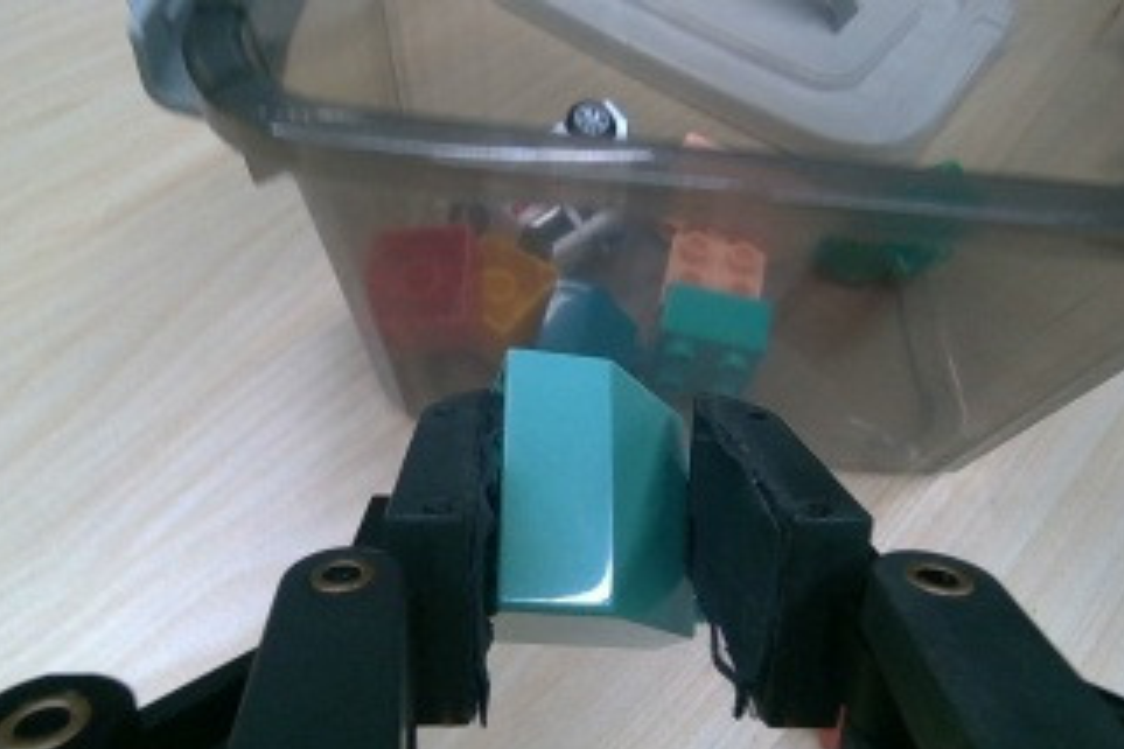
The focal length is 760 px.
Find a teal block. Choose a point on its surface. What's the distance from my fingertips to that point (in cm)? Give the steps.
Where the fingertips would meet: pixel (593, 471), depth ≈ 11.4 cm
Teal block: pixel (716, 323), depth ≈ 17.3 cm
Ahead = object depth - fingertip depth = 17.3 - 11.4 = 5.9 cm
Right of the fingertips ≈ 3.3 cm
Down from the fingertips ≈ -3.0 cm
Straight-line distance = √(ahead² + right² + down²) = √(5.9² + 3.3² + (-3.0)²) = 7.4 cm
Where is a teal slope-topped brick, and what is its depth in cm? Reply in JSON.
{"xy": [593, 586], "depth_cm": 8.7}
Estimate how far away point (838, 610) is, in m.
0.075
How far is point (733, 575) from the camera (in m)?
0.088
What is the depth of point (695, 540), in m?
0.104
